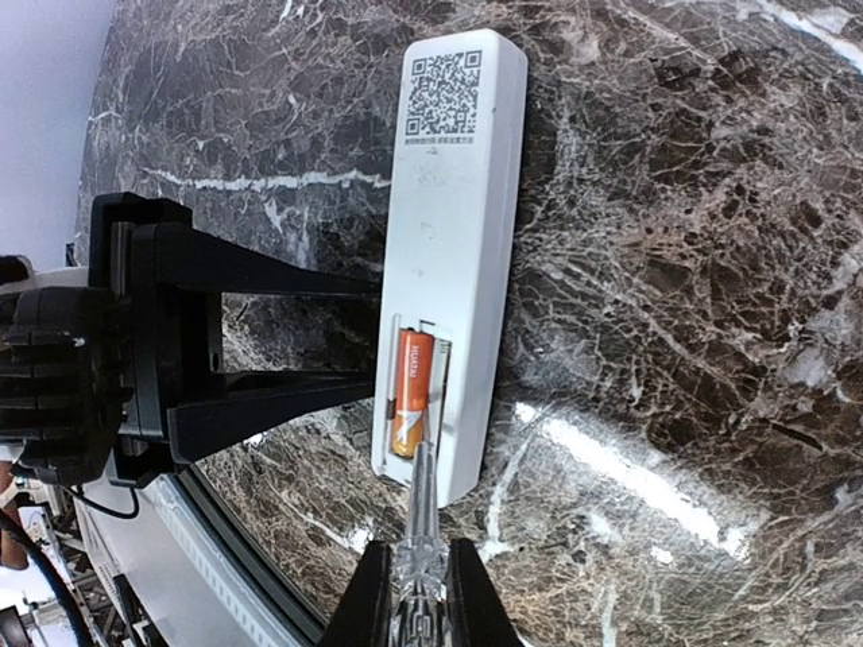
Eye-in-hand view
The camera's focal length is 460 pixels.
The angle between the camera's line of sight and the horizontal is 54°.
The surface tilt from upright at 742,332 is 90°.
